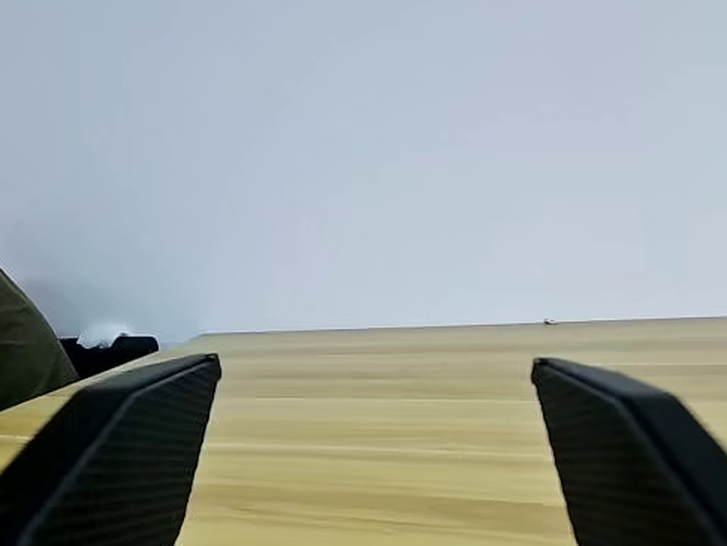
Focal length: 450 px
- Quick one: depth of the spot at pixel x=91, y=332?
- The camera is 913 millimeters from the spot at pixel x=91, y=332.
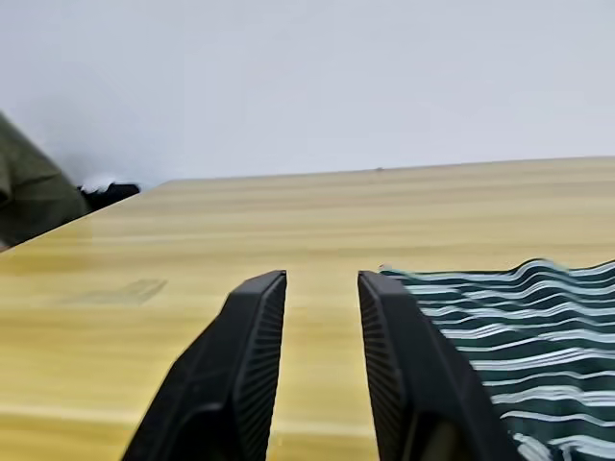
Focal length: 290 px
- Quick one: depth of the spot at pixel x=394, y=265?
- The camera is 371 millimeters from the spot at pixel x=394, y=265.
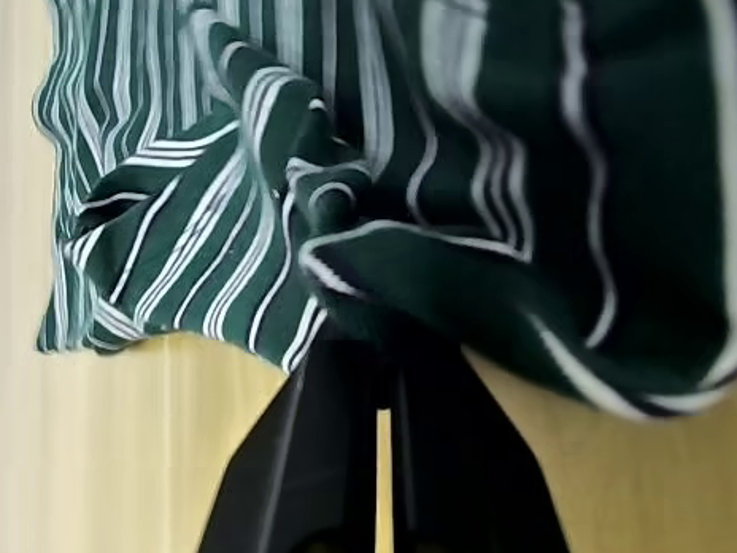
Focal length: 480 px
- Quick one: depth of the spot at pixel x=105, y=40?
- The camera is 244 millimeters from the spot at pixel x=105, y=40.
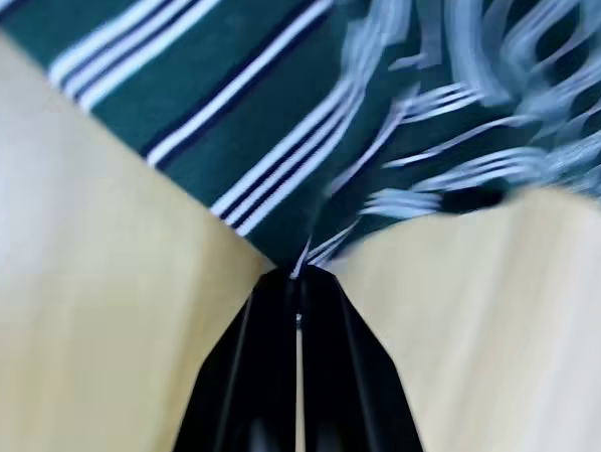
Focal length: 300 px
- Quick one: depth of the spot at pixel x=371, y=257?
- The camera is 120 millimeters from the spot at pixel x=371, y=257.
